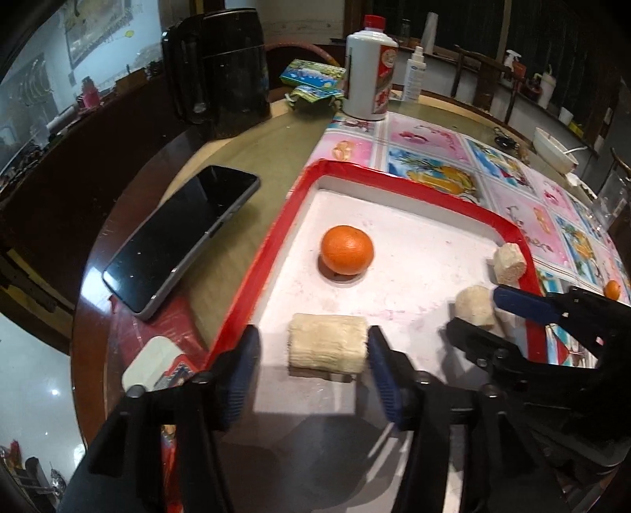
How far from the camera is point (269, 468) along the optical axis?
0.094 m

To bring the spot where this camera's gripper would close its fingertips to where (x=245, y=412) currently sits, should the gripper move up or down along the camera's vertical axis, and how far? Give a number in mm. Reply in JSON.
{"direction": "down", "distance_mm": 45}

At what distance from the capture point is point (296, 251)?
171 millimetres

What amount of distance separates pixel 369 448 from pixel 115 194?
118.6 centimetres

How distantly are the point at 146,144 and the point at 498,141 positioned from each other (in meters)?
1.287

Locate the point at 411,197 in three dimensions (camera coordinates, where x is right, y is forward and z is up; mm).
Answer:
(83, 186, 58)

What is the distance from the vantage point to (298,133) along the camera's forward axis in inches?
13.04

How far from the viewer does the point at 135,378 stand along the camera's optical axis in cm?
12.2

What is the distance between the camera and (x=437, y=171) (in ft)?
0.836

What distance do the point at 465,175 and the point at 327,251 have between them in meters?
0.247

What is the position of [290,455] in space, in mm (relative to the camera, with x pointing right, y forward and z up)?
(-12, 99, -100)

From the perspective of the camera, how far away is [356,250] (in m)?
0.140

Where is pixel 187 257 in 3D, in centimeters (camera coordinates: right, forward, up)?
(-9.3, 16.3, 0.6)

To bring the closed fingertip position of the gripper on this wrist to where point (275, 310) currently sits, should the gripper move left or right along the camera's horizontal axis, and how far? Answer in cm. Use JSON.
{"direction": "left", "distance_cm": 2.2}

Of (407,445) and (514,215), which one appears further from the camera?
(514,215)

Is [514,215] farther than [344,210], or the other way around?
[514,215]

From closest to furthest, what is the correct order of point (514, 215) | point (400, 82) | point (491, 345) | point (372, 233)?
point (491, 345) < point (372, 233) < point (514, 215) < point (400, 82)

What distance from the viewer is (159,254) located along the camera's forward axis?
16.4 centimetres

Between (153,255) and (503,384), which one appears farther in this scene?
(153,255)

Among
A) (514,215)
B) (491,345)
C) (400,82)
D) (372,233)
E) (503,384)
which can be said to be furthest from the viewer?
(400,82)

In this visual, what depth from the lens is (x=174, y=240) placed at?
172mm

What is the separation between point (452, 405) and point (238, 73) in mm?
451

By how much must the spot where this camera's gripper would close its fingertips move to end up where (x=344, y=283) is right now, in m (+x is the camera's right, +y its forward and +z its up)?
(0.020, 0.026, 0.023)

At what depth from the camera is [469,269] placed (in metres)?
0.167

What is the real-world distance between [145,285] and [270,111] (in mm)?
394

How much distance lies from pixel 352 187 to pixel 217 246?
0.134 meters

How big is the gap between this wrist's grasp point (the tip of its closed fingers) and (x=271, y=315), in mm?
29
